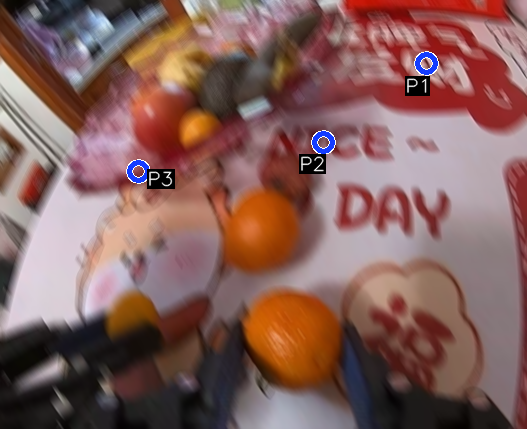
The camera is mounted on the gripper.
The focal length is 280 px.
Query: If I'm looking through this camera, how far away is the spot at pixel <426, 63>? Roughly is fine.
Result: Approx. 0.22 meters
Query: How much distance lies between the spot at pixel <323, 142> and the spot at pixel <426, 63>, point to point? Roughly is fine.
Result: Approx. 0.16 meters
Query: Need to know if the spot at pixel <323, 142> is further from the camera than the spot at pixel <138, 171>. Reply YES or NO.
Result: YES
